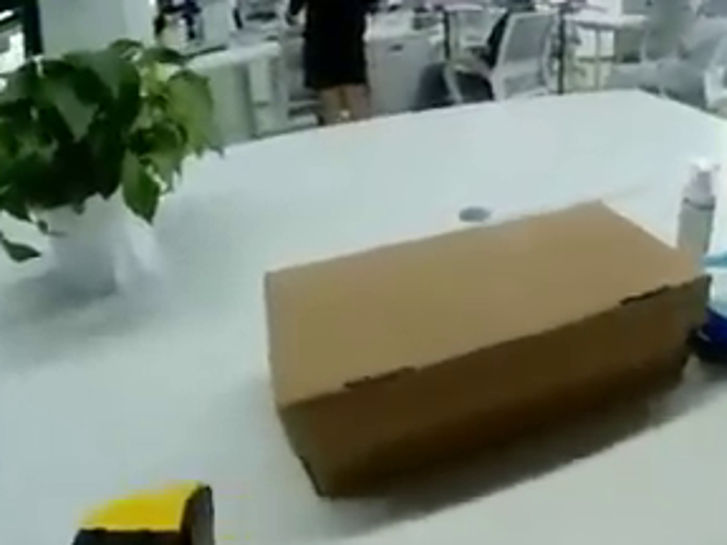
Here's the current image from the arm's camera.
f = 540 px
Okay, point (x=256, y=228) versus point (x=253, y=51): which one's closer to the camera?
point (x=256, y=228)
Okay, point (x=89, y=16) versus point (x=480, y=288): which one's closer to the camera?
point (x=480, y=288)
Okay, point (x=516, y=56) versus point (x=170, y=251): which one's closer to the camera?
point (x=170, y=251)
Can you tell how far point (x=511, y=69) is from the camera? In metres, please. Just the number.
2.61
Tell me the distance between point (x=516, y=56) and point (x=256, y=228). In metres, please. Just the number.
2.33
